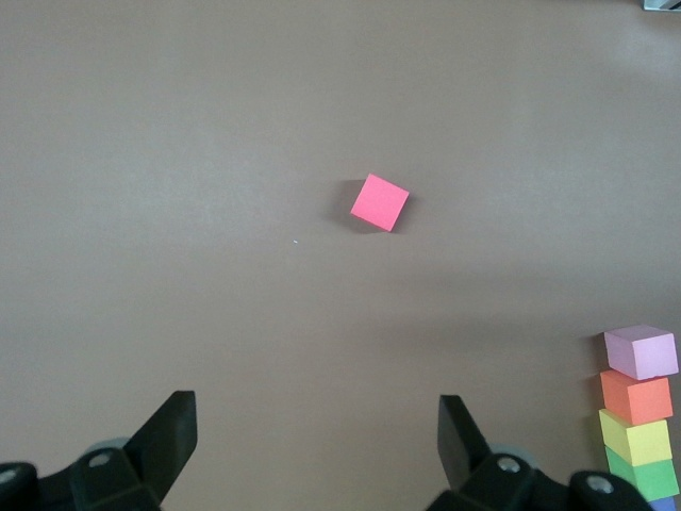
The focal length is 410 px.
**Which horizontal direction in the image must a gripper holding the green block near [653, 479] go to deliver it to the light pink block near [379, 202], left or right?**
left

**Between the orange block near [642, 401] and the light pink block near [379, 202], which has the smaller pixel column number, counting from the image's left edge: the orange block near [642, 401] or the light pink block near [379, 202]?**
the light pink block

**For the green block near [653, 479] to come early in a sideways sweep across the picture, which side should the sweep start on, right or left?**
right

